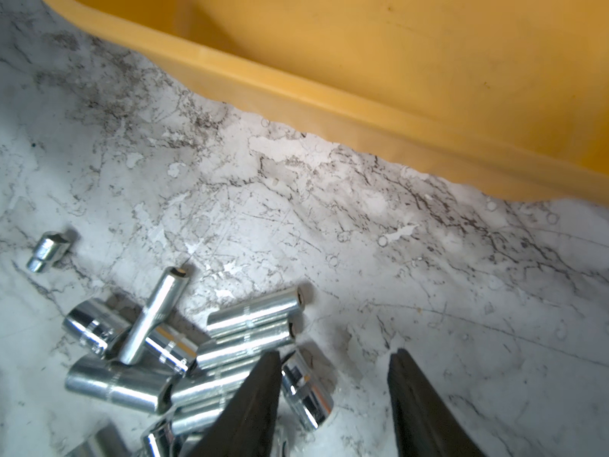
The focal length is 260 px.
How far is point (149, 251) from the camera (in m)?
0.140
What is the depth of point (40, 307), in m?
0.141
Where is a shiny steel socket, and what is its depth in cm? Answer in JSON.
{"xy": [274, 307], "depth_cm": 12.3}
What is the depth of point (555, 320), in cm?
12.2
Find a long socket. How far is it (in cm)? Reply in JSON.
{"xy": [243, 345], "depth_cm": 12.2}
